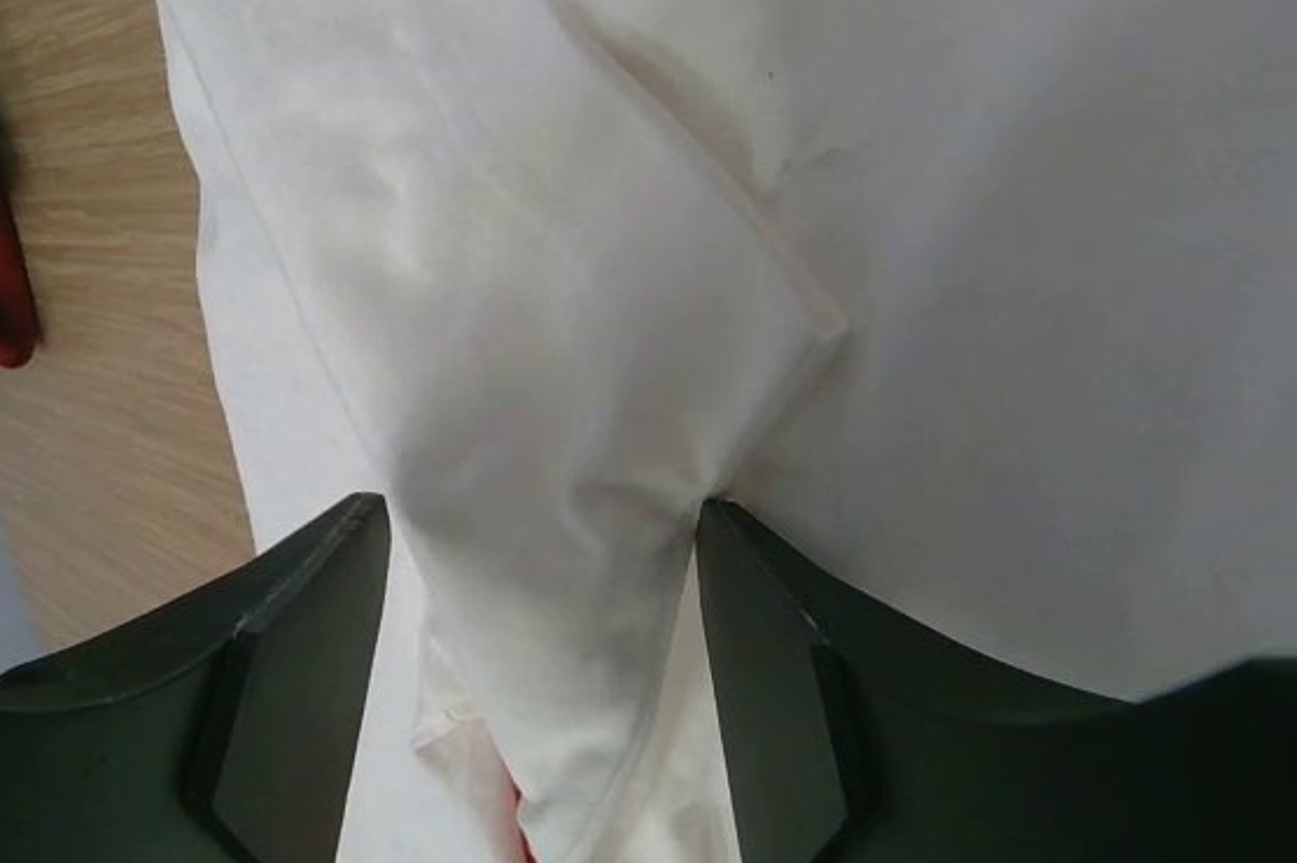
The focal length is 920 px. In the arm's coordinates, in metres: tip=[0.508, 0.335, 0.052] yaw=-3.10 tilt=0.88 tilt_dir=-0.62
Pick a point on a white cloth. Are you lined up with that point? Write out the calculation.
White cloth: at (978, 82)
Going straight down, the gripper lands at: (569, 501)
Offset right in the image ≈ 0.051 m
Offset up in the image ≈ 0.069 m
Image right, in the arm's axes = (cos(yaw), sin(yaw)) = (cos(-3.10), sin(-3.10)) = (-0.999, -0.042)
Image up, in the arm's axes = (-sin(yaw), cos(yaw)) = (0.042, -0.999)
Move = offset right · image right + offset up · image up = 0.051 · (-0.999, -0.042) + 0.069 · (0.042, -0.999) = (-0.048, -0.071) m
Goal = tip + move = (0.508, 0.335) + (-0.048, -0.071) = (0.460, 0.264) m
Distance to move = √((-0.048)² + (-0.071)²) = 0.086 m
Lined up (within 0.02 m)? 0.086 ≥ 0.02, so no
